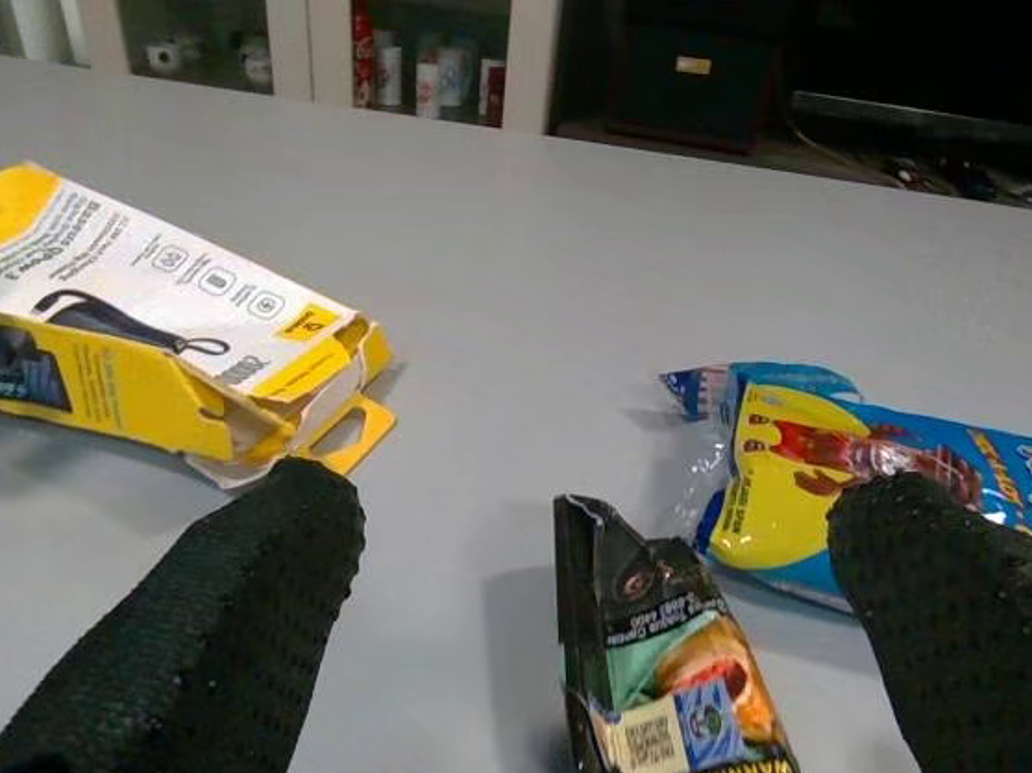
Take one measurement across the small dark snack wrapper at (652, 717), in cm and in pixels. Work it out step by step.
True size ≈ 4.7 cm
Edges: (574, 753), (758, 669)
Apparent size = sqrt((758 - 574)^2 + (753 - 669)^2) = 202 px
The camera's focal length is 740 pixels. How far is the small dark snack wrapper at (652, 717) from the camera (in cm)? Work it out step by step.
Depth = focal length * true size / apparent size = 740 * 4.7 / 202 = 17.2 cm
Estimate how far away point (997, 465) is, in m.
0.23
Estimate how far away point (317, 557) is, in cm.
8.5
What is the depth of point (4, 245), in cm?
30.8
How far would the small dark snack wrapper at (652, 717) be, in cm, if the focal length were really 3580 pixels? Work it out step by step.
Depth = focal length * true size / apparent size = 3580 * 4.7 / 202 = 83.3 cm
